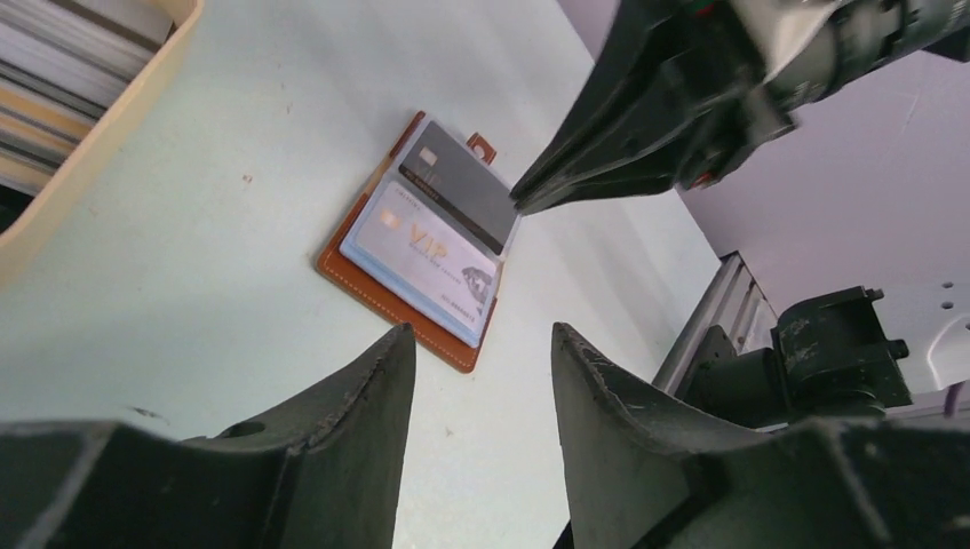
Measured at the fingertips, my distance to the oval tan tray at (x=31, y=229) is 5.7 inches.
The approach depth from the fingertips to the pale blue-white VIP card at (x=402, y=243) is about 4.3 inches.
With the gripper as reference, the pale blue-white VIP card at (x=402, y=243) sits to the left.
